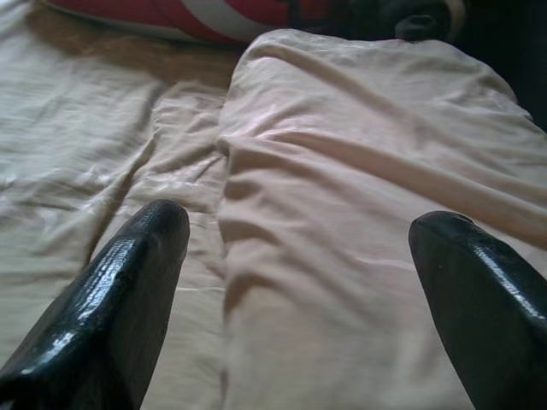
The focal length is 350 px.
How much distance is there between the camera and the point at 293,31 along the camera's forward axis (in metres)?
0.537

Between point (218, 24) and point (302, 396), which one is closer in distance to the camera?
point (302, 396)

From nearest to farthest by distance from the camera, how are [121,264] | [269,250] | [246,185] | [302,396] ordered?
[121,264], [302,396], [269,250], [246,185]

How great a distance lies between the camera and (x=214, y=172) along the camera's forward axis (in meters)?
0.437

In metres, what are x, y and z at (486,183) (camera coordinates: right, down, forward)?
(0.187, -0.020, 0.306)

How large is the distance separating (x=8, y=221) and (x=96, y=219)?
79mm

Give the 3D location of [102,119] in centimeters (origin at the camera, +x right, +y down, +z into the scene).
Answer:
(-24.1, -11.9, 47.6)

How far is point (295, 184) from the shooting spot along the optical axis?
28.9cm

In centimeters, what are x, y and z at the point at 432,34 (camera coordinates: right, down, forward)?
(25.4, -27.7, 55.7)

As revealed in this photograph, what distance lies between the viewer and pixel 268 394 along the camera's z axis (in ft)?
0.621

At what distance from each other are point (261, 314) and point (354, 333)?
0.196ft

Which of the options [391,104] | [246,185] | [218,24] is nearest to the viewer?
[246,185]

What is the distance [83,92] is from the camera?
51.1 centimetres

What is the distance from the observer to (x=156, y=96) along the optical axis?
540 millimetres

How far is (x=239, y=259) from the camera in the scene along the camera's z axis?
266 mm

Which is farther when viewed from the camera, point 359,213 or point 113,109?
point 113,109

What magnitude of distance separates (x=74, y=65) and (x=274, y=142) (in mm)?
428

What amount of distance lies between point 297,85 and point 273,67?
0.062 meters

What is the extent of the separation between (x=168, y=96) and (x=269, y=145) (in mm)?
298

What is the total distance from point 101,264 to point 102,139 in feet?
1.431

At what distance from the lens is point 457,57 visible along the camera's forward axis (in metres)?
0.493

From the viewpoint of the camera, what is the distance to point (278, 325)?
0.213m
